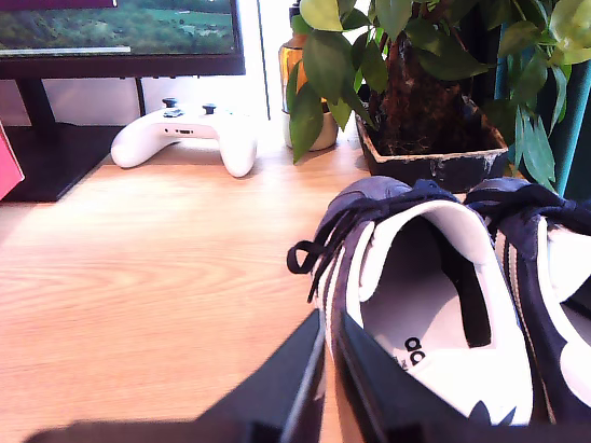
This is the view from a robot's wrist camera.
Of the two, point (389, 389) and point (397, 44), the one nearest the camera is point (389, 389).
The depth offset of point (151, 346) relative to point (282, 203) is -143 millimetres.
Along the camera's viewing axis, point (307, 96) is 490 millimetres out.
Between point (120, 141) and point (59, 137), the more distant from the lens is point (59, 137).
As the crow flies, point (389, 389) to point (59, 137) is 621 millimetres.
